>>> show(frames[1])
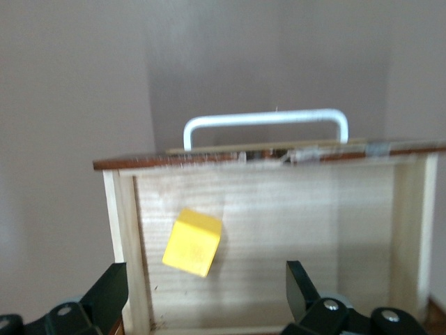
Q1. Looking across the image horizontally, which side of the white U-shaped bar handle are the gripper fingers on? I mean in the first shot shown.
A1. left

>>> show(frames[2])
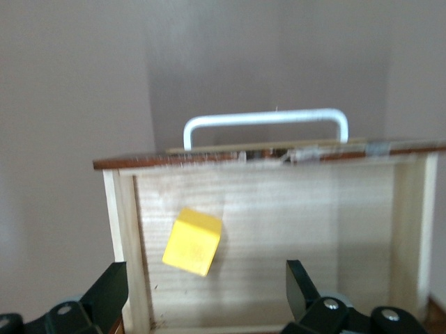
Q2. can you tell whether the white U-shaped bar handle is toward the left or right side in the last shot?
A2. right

